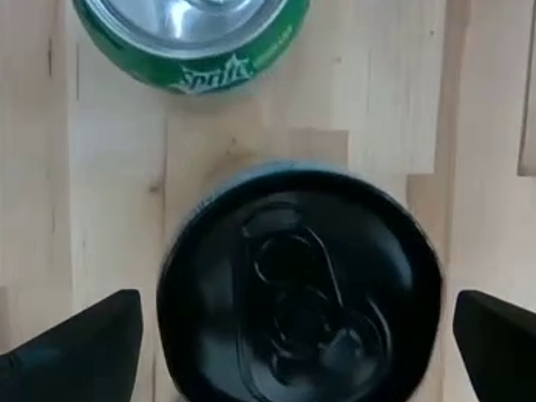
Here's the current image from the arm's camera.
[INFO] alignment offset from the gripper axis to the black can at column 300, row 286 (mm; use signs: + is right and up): (-4, +13)
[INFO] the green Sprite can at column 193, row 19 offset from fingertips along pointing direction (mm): 32
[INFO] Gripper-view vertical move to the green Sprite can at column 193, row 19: up
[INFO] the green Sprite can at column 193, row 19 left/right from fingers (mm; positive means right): -27
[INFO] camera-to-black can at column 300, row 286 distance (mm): 93
